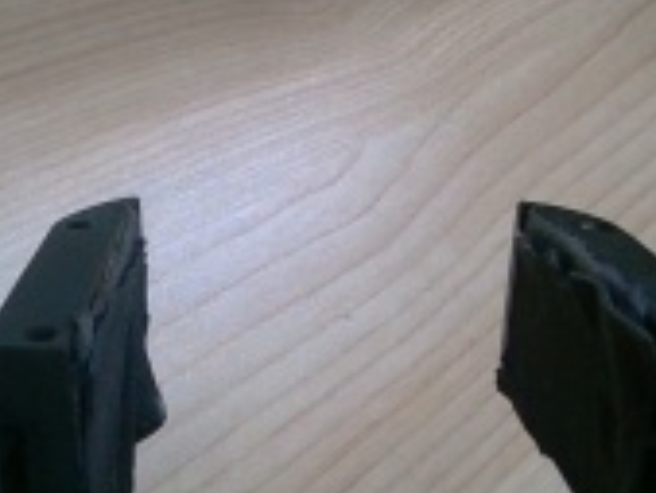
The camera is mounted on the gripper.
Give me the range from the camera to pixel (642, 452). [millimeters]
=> I'd estimate 78 mm.
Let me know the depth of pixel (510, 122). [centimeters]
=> 22.4 cm from the camera.
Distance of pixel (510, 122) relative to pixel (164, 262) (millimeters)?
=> Approximately 104 mm.
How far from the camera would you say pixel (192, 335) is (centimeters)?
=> Around 16.3 cm.
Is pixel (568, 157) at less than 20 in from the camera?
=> yep
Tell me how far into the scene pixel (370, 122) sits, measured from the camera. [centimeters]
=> Depth: 20.4 cm.
